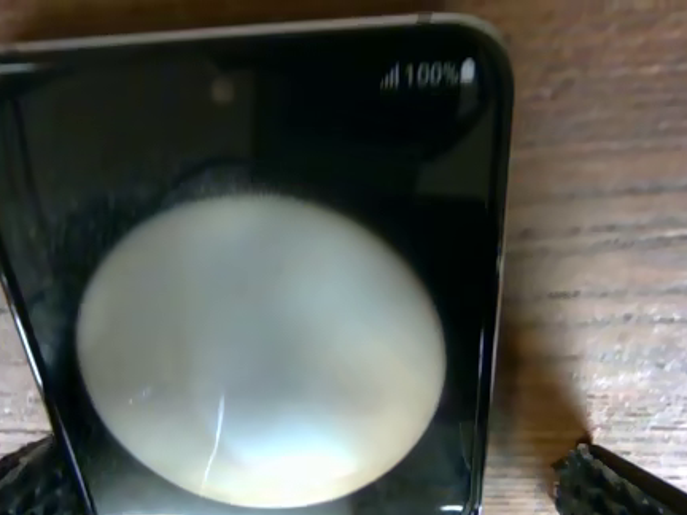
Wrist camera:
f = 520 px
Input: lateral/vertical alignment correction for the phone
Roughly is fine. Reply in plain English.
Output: Translate 0cm to the right and 6cm up.
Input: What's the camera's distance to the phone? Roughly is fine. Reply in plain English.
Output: It's roughly 6cm from the lens.
